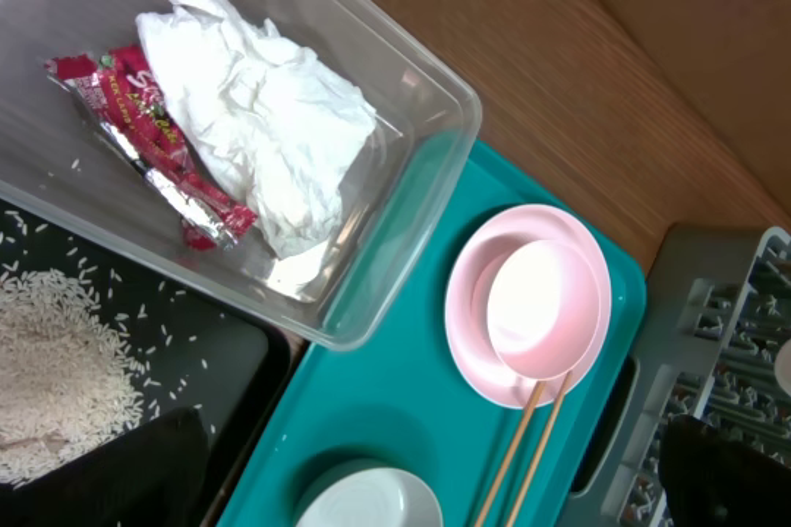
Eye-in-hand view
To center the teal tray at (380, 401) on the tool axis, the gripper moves 0.05 m to the left and 0.20 m down.
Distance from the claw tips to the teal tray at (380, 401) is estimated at 0.31 m.
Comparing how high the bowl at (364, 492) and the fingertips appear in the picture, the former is lower.
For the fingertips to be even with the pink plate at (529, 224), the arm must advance 0.34 m.
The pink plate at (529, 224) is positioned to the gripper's right.
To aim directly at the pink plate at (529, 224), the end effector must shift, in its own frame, down.
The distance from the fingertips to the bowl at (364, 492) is 0.33 m.
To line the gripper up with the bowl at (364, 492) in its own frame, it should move 0.06 m to the left and 0.26 m down.
